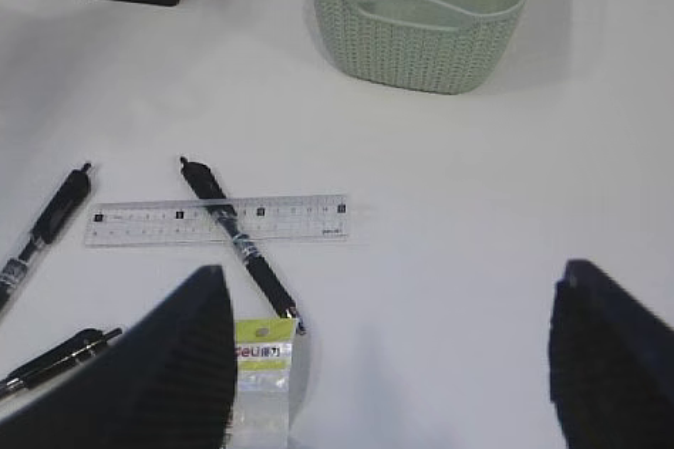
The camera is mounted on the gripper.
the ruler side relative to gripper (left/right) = left
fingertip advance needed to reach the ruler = 27.7 cm
